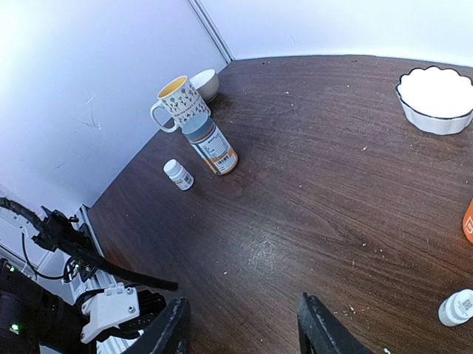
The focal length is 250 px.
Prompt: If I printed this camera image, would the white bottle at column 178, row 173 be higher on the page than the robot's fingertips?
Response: yes

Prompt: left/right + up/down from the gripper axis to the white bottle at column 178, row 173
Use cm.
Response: left: 11.6, down: 9.1

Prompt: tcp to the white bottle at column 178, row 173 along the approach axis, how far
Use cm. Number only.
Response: 35.1

